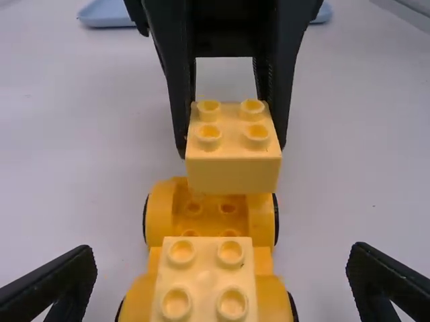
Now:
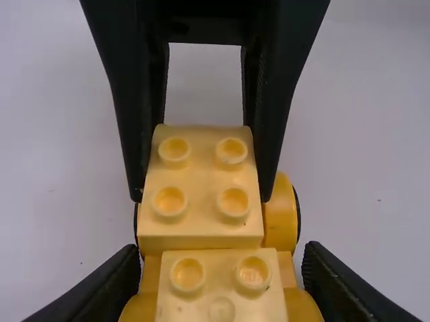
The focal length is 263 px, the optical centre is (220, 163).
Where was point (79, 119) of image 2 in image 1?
[111, 145]
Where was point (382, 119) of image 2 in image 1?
[375, 139]
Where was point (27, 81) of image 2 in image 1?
[64, 115]
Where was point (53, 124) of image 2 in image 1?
[89, 151]
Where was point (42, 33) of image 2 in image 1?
[74, 73]
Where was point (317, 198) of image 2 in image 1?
[319, 209]
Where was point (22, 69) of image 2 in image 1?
[59, 105]
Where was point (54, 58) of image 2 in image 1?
[86, 95]
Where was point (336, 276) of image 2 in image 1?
on the gripper
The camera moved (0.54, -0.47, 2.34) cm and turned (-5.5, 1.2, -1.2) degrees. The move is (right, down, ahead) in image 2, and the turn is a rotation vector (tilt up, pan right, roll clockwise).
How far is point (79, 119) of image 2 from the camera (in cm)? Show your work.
Same point in image 1: (111, 145)
Lens distortion: small
Without the rotation = (111, 145) rotated by (5.5, -1.2, 1.2) degrees = (104, 117)
Disparity in x = 104 - 79 = 25 px
Pixels from centre = 104 - 220 = -116 px
Depth = (focal length · move right - pixels from centre · move ahead) / disparity = (263 · 0.54 - (-116) · 2.34) / 25 = (142.02 - (-271.44)) / 25 = 413.46 / 25 = 16.5 cm
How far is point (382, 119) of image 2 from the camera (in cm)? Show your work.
Same point in image 1: (375, 139)
Lens distortion: small
Without the rotation = (375, 139) rotated by (5.5, -1.2, 1.2) degrees = (370, 117)
Disparity in x = 370 - 382 = -12 px
Pixels from centre = 370 - 220 = 150 px
Depth = (focal length · move right - pixels from centre · move ahead) / disparity = (263 · 0.54 - 150 · 2.34) / (-12) = (142.02 - 351) / (-12) = -208.98 / (-12) = 17.4 cm
